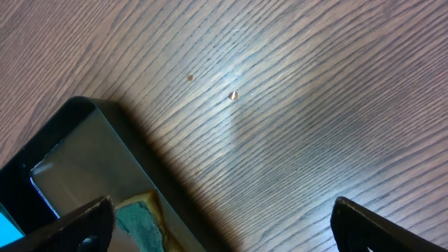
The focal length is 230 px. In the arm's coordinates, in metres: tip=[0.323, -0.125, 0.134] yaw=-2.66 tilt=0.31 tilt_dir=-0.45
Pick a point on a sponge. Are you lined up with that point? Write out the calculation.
Sponge: pixel (140, 217)
Spot straight below the gripper: (249, 135)
Offset right in the image: about -0.115 m
Offset up in the image: about -0.095 m
Image right, in the arm's axes = (cos(yaw), sin(yaw)) = (cos(-2.66), sin(-2.66)) = (-0.886, -0.463)
Image up, in the arm's axes = (-sin(yaw), cos(yaw)) = (0.463, -0.886)
Move = offset right * image right + offset up * image up = -0.115 * (-0.886, -0.463) + (-0.095) * (0.463, -0.886) = (0.058, 0.137) m
Target = tip + move = (0.323, -0.125) + (0.058, 0.137) = (0.381, 0.012) m
Distance to move = sqrt(0.058^2 + 0.137^2) = 0.149 m
Lined up (within 0.02 m)? 0.149 >= 0.02, so no
